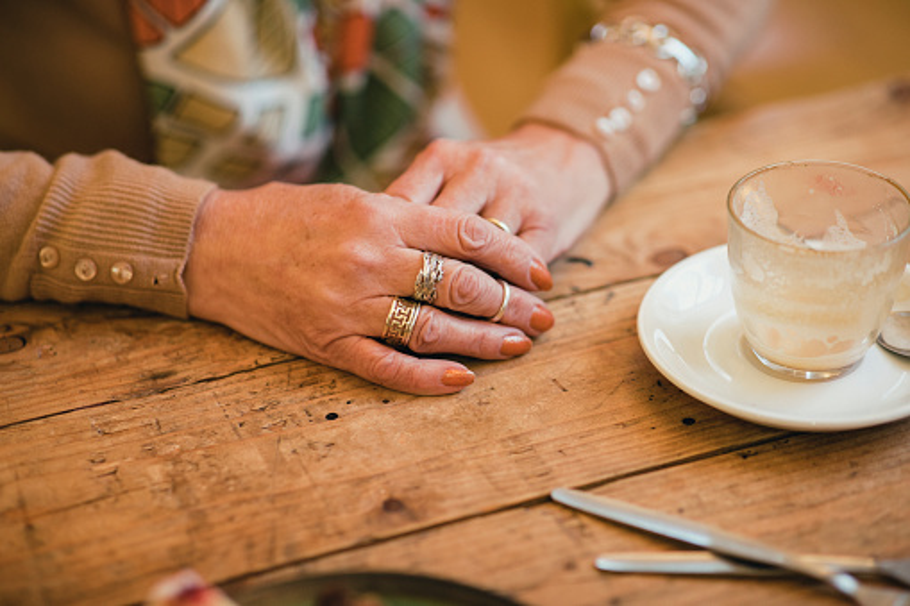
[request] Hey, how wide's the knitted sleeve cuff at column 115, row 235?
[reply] roughly 78 millimetres
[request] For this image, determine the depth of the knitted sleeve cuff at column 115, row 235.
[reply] roughly 660 millimetres
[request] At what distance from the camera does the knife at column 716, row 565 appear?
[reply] roughly 519 millimetres
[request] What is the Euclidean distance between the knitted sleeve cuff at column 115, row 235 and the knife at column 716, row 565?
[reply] roughly 340 millimetres
